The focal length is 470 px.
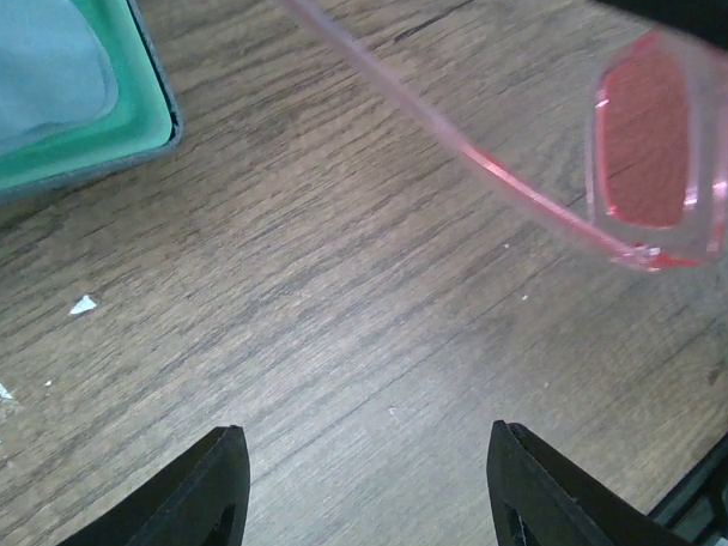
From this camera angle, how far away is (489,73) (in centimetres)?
20.6

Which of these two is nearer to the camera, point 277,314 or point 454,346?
point 277,314

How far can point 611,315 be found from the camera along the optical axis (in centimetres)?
24.8

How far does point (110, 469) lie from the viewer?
0.542 feet

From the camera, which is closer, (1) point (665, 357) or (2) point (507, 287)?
(2) point (507, 287)

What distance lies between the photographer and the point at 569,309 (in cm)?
23.7

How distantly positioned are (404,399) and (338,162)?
4.15 inches

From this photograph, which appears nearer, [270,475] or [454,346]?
[270,475]

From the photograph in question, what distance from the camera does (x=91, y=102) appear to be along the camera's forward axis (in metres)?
0.149

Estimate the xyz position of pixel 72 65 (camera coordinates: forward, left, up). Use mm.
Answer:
(145, 90, 64)

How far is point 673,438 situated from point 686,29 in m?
0.258

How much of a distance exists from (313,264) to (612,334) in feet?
0.562

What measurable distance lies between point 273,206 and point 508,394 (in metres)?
0.144

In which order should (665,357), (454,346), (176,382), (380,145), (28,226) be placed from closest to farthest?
1. (28,226)
2. (176,382)
3. (380,145)
4. (454,346)
5. (665,357)

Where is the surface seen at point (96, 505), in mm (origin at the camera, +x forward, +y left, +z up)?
(164, 95, -83)

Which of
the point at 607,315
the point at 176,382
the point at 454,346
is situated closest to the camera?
the point at 176,382

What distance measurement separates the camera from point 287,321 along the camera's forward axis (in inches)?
7.25

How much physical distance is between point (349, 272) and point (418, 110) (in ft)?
0.240

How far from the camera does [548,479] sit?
66 mm

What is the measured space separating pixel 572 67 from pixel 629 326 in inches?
5.47

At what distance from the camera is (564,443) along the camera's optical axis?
24.6 cm

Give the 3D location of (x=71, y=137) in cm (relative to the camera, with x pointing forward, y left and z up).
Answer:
(14.8, 9.3, 4.3)

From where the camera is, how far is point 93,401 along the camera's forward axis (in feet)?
0.529
